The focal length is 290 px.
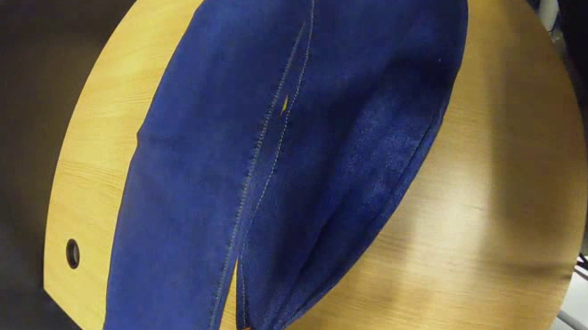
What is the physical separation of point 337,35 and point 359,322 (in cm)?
27.7

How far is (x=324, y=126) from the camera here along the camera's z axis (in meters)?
0.225

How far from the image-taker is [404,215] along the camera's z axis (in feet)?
0.608

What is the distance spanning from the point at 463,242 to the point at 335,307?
4.25 inches

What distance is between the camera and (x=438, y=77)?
0.662ft

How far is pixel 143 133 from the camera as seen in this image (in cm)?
30.9

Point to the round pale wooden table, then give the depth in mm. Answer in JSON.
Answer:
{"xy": [495, 228], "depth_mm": 159}

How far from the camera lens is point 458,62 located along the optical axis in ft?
0.651

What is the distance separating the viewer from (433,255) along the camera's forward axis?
0.558 ft

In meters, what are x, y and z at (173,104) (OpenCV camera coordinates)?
(-0.132, -0.083, 0.296)

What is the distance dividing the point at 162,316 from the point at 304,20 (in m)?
0.384

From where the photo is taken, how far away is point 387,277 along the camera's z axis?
0.177 meters

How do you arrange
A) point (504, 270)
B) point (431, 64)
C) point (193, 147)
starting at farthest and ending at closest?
1. point (193, 147)
2. point (431, 64)
3. point (504, 270)

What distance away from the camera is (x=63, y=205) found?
371 mm

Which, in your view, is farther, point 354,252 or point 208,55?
point 208,55

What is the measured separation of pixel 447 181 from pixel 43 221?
25.21 inches

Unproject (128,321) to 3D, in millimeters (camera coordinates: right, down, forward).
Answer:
(-196, 204, 246)

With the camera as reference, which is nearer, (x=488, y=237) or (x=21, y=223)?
(x=488, y=237)

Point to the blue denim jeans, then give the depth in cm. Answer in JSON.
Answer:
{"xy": [281, 148], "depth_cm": 23.6}
